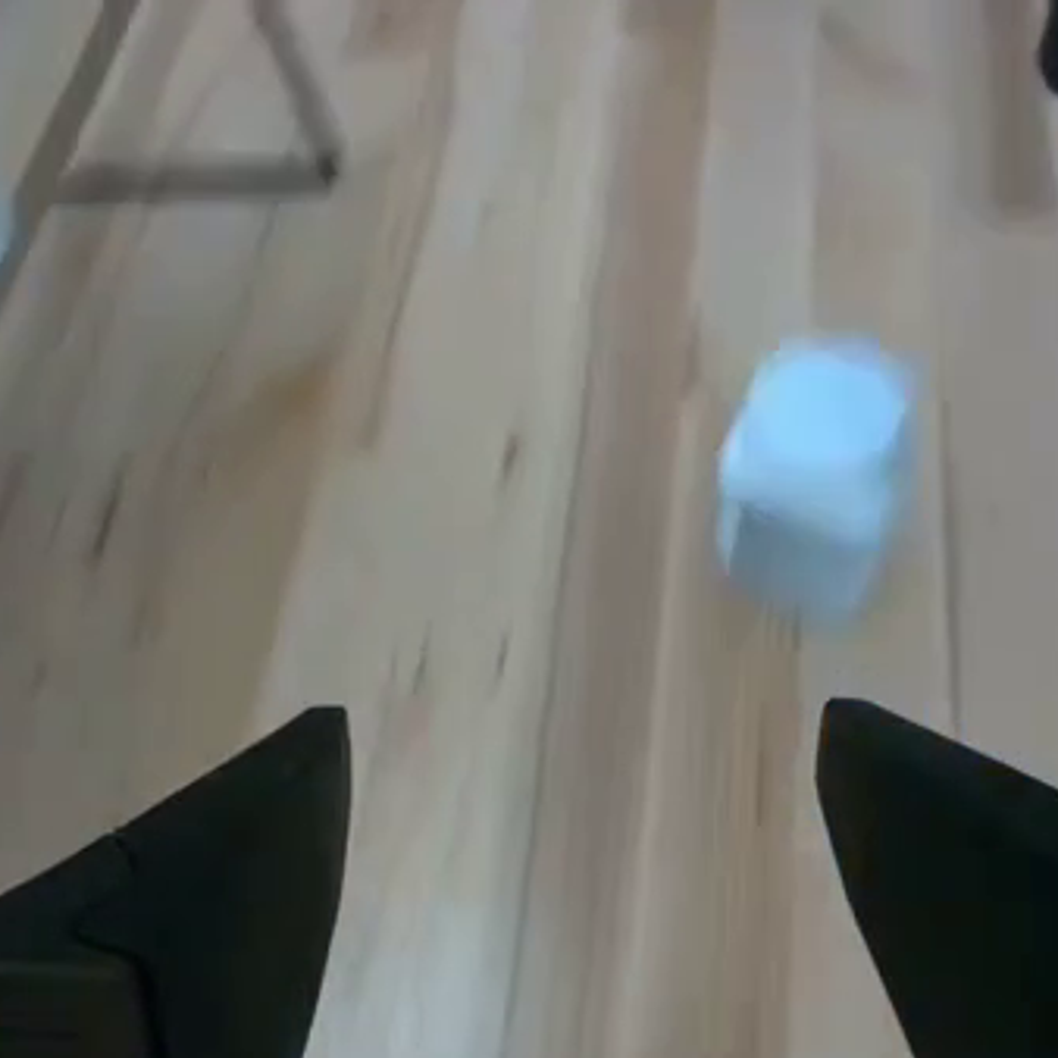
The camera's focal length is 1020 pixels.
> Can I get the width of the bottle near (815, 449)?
4.8 cm
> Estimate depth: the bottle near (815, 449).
25.2 cm
